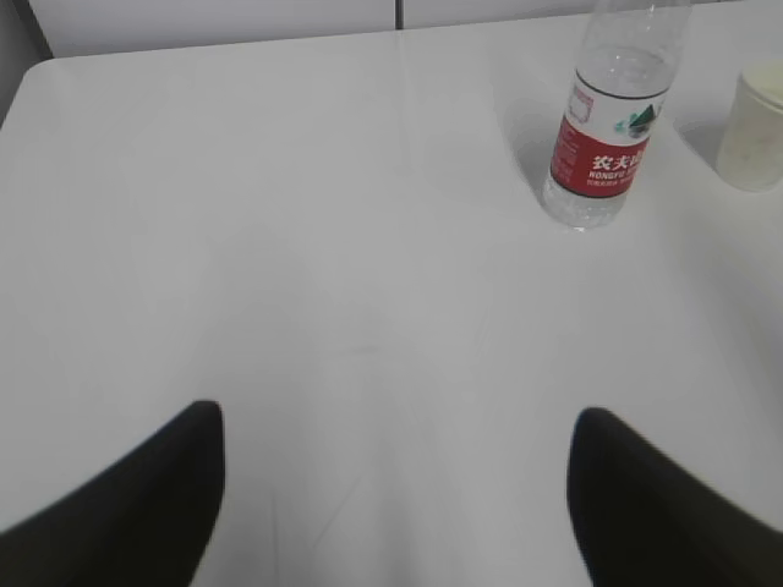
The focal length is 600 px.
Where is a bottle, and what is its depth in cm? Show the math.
Position in the image: (631, 48)
Opposite edges: (570, 95), (653, 120)
Span in the image = √((653 - 570)² + (120 - 95)²) = 87 px
Actual span ≈ 5.1 cm
Distance = focal length × actual span / span in the image = 600 × 5.1 / 87 = 35.2 cm
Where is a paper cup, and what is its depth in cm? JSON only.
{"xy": [749, 164], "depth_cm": 45.2}
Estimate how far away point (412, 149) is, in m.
0.506
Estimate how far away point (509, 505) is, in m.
0.309
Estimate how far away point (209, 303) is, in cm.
39.8
